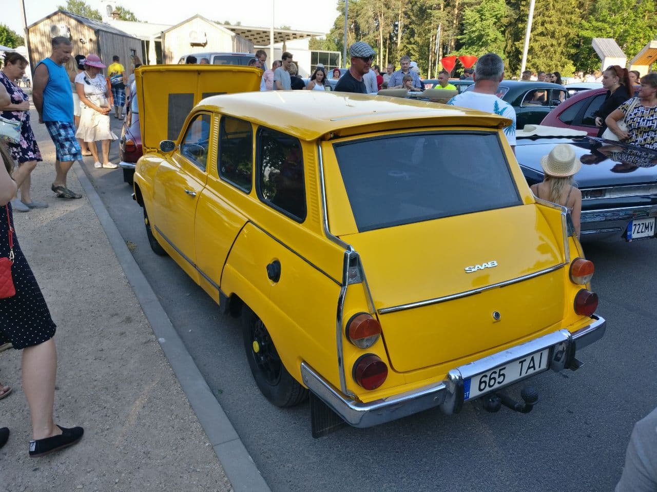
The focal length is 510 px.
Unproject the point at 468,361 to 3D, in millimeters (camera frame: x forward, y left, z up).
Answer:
(2578, -708, -586)

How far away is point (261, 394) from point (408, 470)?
3.57 ft

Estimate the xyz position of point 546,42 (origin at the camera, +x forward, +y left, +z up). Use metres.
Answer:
(44.62, -19.10, 17.88)

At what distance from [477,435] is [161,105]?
566cm

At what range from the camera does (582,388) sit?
133 inches

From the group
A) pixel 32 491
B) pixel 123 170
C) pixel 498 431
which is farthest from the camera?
pixel 123 170

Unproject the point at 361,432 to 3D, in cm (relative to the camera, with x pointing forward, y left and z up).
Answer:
(300, -20, -110)

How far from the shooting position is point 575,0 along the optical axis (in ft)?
147

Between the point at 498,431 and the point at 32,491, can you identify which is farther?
the point at 498,431

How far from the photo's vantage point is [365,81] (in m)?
8.86

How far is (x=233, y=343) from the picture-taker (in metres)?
3.96

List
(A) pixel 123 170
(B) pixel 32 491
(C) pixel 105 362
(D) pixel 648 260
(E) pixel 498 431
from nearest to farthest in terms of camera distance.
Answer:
(B) pixel 32 491
(E) pixel 498 431
(C) pixel 105 362
(D) pixel 648 260
(A) pixel 123 170

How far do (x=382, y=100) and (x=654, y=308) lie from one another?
10.2ft

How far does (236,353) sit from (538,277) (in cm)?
220

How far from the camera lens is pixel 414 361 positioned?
2445 mm

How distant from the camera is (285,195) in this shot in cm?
293

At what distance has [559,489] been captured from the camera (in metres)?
2.57

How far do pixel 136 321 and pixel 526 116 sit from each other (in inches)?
341

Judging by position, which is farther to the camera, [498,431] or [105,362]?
[105,362]

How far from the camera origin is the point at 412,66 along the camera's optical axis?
527 inches

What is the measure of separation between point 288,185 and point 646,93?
17.5ft

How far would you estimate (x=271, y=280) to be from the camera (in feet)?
9.20

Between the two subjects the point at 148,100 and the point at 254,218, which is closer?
the point at 254,218
